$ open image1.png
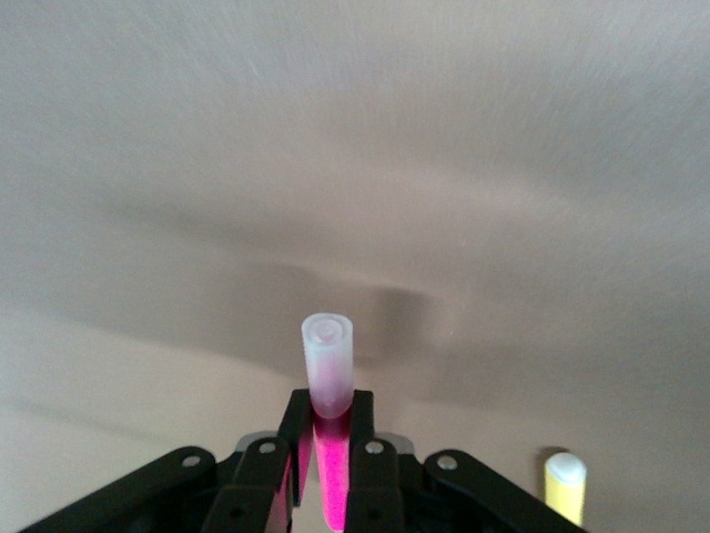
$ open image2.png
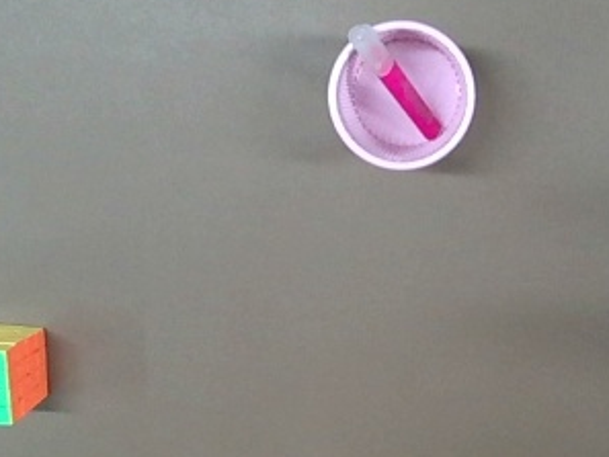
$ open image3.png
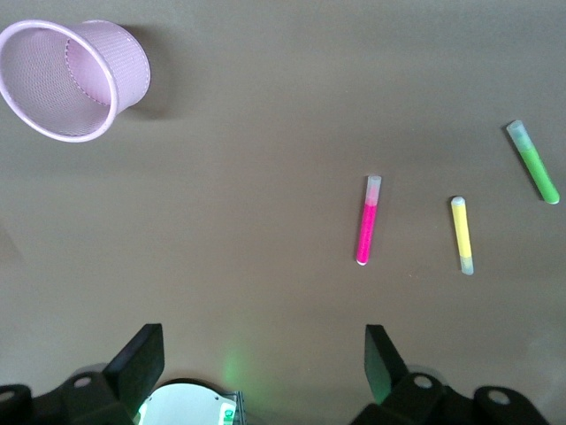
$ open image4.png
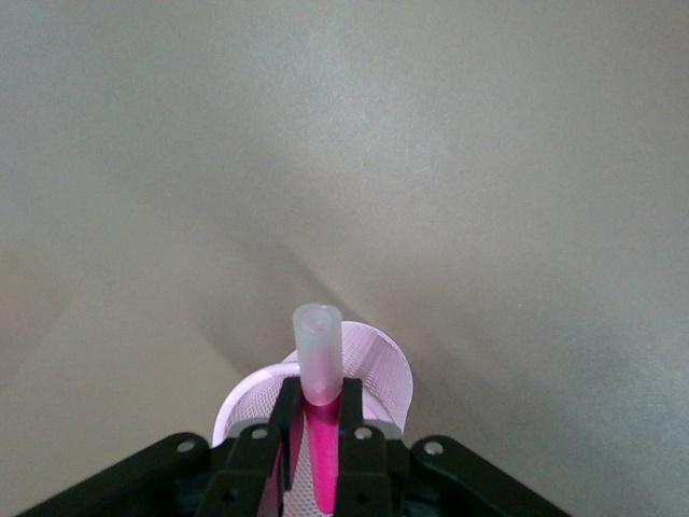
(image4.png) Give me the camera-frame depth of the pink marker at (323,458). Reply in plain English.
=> The estimated depth of the pink marker at (323,458) from the camera is 6.4 in.
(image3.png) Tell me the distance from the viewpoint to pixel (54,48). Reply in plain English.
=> Pixel (54,48) has a depth from the camera of 12.1 in.
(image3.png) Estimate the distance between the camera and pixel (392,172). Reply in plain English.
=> Judging by eye, pixel (392,172) is 16.3 in from the camera.
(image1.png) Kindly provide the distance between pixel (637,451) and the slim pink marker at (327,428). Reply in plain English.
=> As the crow flies, pixel (637,451) to the slim pink marker at (327,428) is 5.4 in.
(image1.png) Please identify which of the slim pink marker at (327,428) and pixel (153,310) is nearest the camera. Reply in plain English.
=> Looking at the slim pink marker at (327,428) and pixel (153,310), the camera sits closer to the slim pink marker at (327,428).
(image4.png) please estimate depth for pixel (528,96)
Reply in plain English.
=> Along the camera's viewing axis, pixel (528,96) is 9.2 in out.
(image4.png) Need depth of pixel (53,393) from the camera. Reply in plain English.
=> The camera is separated from pixel (53,393) by 13.1 in.
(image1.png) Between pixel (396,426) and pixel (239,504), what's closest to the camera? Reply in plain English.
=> Of pixel (396,426) and pixel (239,504), the camera is closer to pixel (239,504).
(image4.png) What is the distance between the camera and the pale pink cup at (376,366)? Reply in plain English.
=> The pale pink cup at (376,366) has a depth from the camera of 9.0 in.
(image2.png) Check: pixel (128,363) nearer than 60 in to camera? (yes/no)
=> Yes.
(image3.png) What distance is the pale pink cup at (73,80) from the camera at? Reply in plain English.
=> The pale pink cup at (73,80) has a depth from the camera of 13.6 in.
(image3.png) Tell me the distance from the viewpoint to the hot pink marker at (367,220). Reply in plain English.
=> The z-distance from the camera to the hot pink marker at (367,220) is 17.1 in.
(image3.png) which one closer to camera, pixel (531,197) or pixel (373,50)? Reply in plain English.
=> In the comparison between pixel (531,197) and pixel (373,50), the closer to the camera is pixel (373,50).
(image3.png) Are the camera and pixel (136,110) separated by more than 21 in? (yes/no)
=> No.
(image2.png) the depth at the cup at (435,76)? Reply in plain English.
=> The distance from the camera to the cup at (435,76) comes out to 22.2 in.
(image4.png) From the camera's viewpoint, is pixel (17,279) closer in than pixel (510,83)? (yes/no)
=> No.
